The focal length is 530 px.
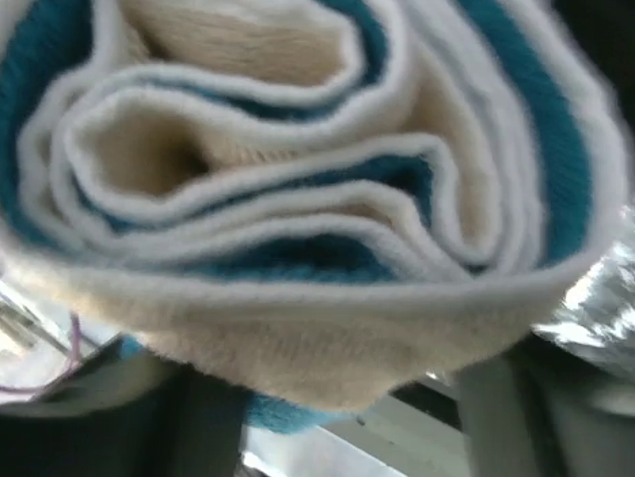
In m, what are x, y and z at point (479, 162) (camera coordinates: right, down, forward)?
(0.023, -0.011, 0.073)

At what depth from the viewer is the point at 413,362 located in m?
0.078

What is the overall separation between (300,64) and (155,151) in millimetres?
23

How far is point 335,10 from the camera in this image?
7.1 centimetres

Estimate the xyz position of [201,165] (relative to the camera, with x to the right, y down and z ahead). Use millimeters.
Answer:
(-15, -10, 72)

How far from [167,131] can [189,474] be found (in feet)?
0.177

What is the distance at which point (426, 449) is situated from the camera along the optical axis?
29.7 centimetres

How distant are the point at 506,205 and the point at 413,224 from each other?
0.014 m

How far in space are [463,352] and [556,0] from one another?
0.062 m

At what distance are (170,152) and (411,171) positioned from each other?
3.3 cm

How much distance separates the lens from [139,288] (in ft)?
0.212

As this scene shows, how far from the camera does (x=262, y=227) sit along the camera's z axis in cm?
6.8

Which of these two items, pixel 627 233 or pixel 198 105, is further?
pixel 627 233

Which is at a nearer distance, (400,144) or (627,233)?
(400,144)

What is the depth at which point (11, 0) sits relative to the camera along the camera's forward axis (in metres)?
0.066

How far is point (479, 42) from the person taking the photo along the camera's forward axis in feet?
0.248

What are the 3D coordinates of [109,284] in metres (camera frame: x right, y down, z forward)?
(-0.024, 0.005, 0.065)

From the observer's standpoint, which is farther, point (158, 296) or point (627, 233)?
point (627, 233)

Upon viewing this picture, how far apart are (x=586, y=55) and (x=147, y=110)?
75mm

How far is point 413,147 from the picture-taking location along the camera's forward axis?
72 mm

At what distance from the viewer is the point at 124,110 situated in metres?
0.069
